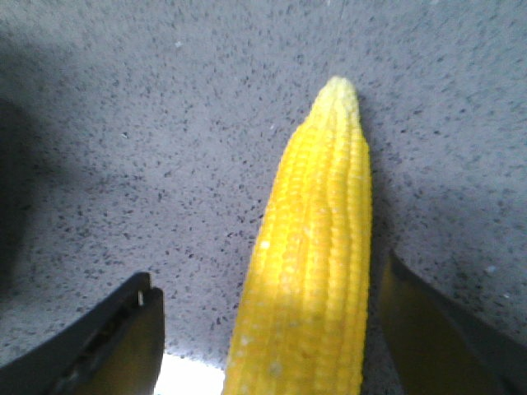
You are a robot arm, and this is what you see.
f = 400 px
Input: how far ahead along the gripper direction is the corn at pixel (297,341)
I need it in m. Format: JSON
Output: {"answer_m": 0.017}
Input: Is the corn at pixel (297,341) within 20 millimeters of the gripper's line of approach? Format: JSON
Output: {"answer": false}
